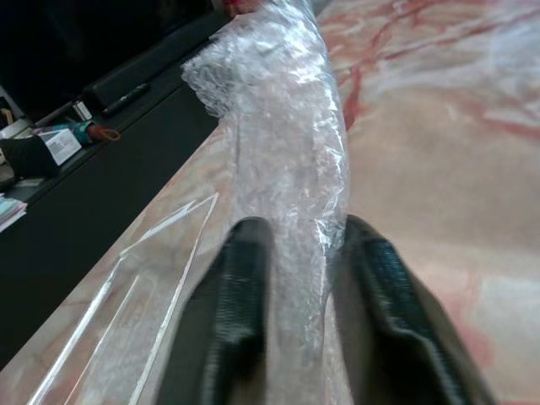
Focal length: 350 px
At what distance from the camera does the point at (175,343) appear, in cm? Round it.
6

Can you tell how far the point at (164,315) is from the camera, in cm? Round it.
20

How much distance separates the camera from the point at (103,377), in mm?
185

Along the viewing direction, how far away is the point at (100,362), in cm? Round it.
19

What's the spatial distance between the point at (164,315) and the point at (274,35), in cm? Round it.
16

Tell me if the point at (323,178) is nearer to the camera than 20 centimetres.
yep

